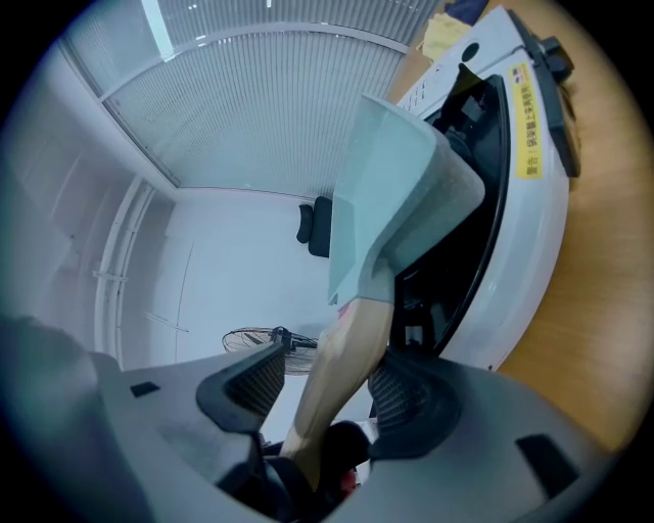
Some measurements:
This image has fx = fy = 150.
Question: For my depth test, please say which of the handle near (x=345, y=362) and the point at (x=224, y=315) is the farther object. Answer in a sentence. Not visible? Then just say "skip".
Answer: Seen from the camera, of the handle near (x=345, y=362) and the point at (x=224, y=315) the further one is the point at (x=224, y=315).

